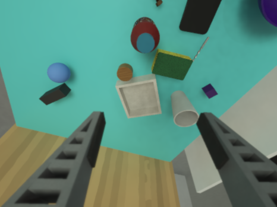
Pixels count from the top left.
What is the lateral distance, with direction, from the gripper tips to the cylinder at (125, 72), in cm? 4.3 cm to the left, more or less.
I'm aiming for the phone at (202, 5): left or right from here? The phone at (202, 5)? right.
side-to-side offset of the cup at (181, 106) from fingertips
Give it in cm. Probably 11.0 cm to the right.
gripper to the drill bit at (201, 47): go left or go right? The drill bit at (201, 47)? right.
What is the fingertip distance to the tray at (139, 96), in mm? About 342 mm.
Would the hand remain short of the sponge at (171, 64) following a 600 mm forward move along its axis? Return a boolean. false
